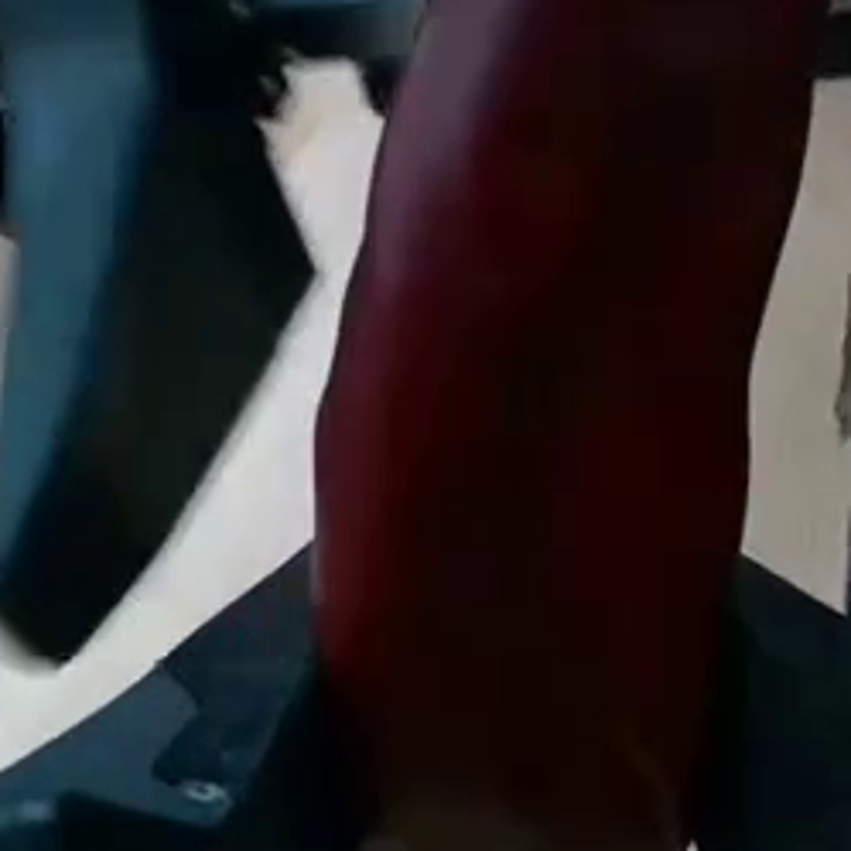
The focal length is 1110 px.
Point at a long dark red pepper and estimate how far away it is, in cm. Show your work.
Pixel: (565, 299)
Edge pixels: (340, 343), (745, 424)
Apparent size = √((745 - 340)² + (424 - 343)²) = 413 px
True size ≈ 2.9 cm
Distance from the camera = focal length × true size / apparent size = 1110 × 2.9 / 413 = 7.8 cm
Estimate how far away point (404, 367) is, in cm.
7.6
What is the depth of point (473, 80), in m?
0.071
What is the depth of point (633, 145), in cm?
7.1
